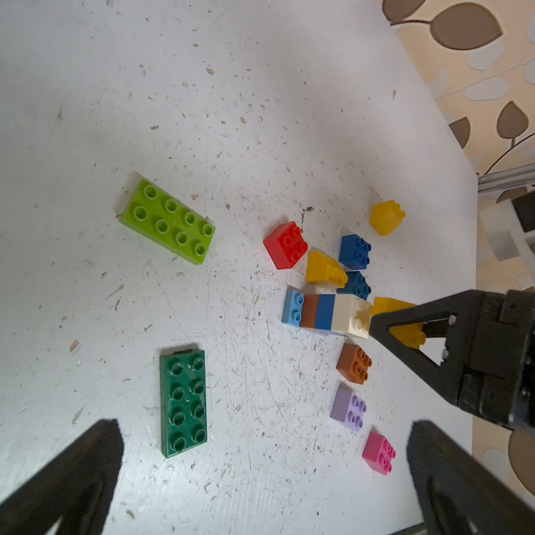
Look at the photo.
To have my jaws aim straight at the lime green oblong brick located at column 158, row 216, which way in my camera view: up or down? up
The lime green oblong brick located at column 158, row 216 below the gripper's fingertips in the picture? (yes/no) no
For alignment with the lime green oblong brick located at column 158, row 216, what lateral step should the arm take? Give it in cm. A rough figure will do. 7 centimeters to the left
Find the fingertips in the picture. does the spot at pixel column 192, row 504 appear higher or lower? lower
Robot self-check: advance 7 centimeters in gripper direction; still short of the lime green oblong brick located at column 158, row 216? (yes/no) yes
